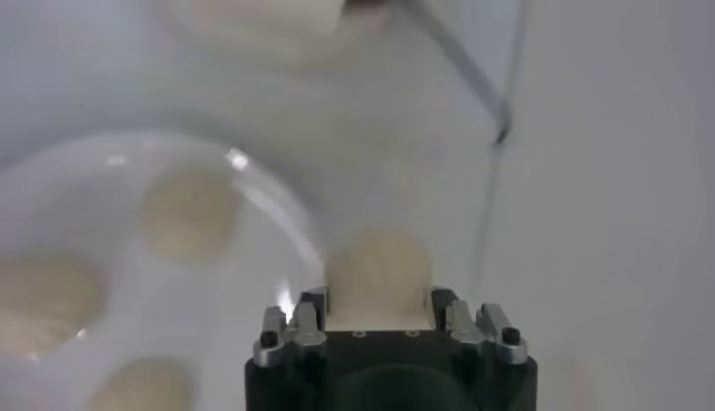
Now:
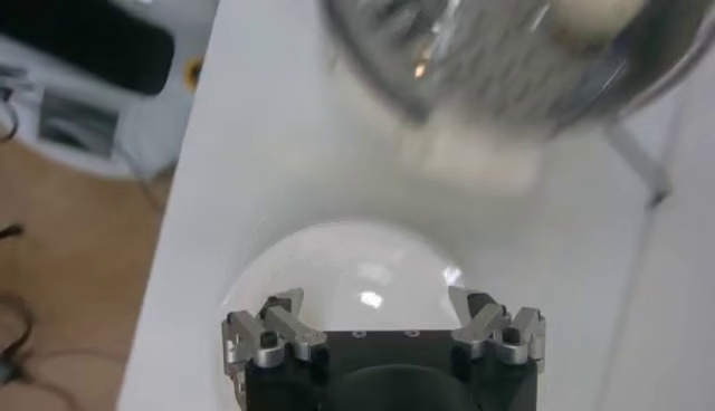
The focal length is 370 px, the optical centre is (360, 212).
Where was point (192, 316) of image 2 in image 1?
out of view
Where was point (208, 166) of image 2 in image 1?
out of view
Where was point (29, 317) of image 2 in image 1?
out of view
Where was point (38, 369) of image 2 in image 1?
out of view
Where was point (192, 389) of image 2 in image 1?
out of view
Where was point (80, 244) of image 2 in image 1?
out of view
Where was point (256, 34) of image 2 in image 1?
out of view
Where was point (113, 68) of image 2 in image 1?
out of view
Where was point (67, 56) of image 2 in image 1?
out of view
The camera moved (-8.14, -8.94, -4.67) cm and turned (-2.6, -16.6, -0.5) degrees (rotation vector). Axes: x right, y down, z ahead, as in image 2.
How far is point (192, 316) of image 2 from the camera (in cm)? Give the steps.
Same point in image 1: out of view, so can't triangulate
Estimated depth ~ 41.5 cm
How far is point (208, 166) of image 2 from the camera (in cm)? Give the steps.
Same point in image 1: out of view, so can't triangulate
Estimated depth ~ 41.1 cm
